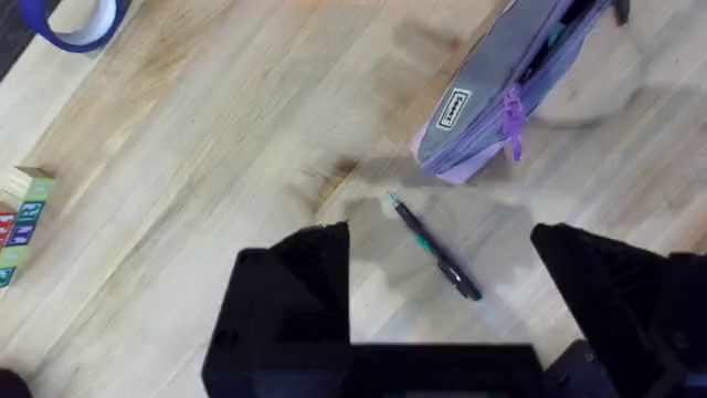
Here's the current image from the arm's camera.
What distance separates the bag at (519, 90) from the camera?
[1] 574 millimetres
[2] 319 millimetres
2
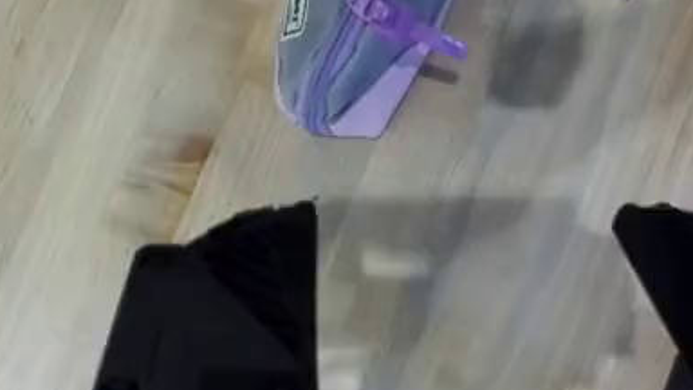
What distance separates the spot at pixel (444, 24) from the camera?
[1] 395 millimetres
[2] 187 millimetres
1
